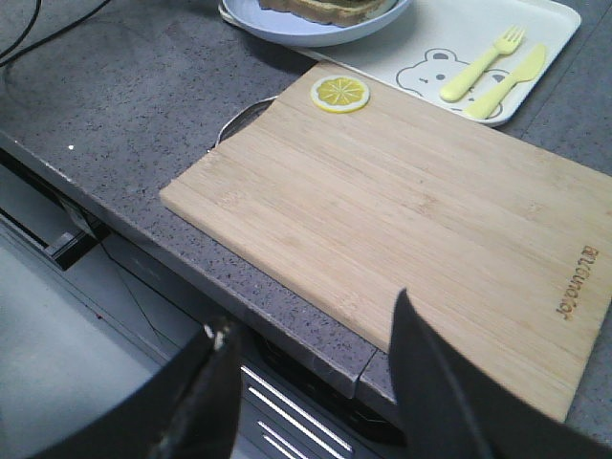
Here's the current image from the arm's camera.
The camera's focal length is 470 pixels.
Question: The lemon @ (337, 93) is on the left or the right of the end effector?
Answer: right

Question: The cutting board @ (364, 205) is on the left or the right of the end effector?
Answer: right

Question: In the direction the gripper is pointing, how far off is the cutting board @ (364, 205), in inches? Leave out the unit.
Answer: 10.3

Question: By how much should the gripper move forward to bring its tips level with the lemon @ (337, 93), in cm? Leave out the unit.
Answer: 37.9

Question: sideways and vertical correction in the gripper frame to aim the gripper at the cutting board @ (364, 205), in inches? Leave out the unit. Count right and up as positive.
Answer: [1.8, -2.1]

